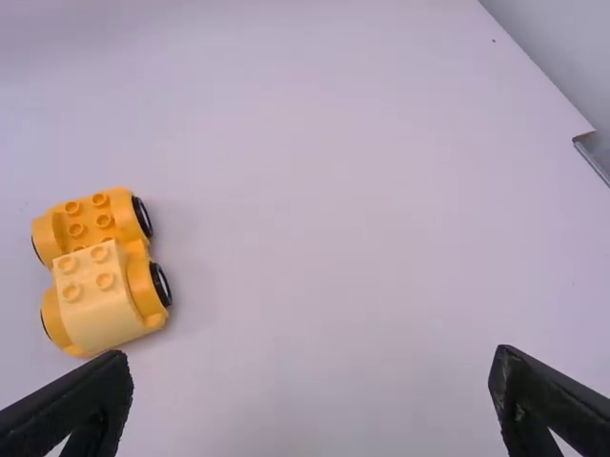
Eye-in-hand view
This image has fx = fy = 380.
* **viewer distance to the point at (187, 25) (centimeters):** 33.9
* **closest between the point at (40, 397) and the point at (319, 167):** point at (40, 397)
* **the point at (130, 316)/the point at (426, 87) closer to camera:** point at (130, 316)
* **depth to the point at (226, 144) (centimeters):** 28.1
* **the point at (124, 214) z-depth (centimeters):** 21.6
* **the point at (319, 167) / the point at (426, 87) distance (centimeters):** 13.1
